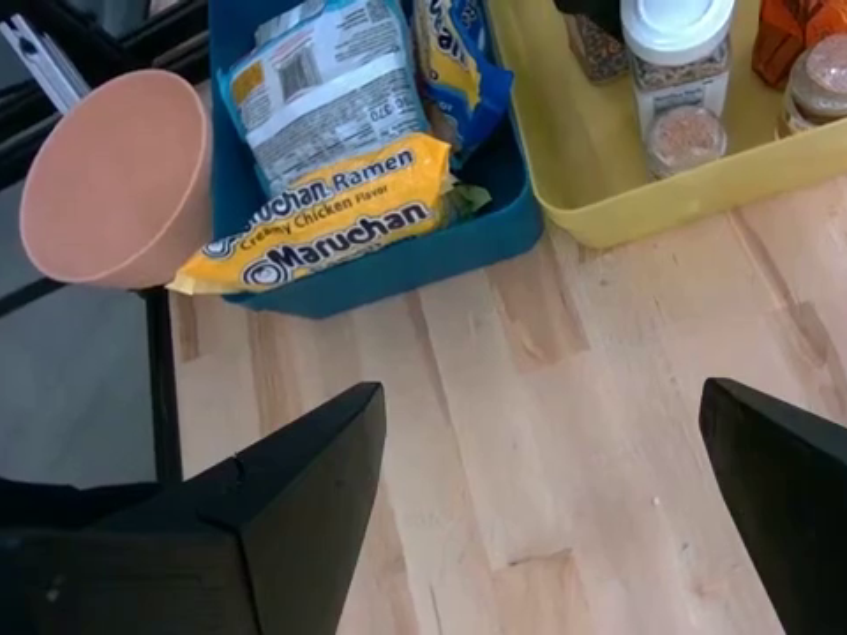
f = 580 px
Operator: Approach-axis distance from fingertips to the brown packet at (805, 27), please. I need it in millimeters.
Robot: 215 mm
Operator: For the yellow bin at (584, 126), what's the left/right correction for the gripper (millimeters)?
Robot: Right 40 mm
Operator: Where's the brown packet at (805, 27) relative to the claw, left or right?
Robot: Right
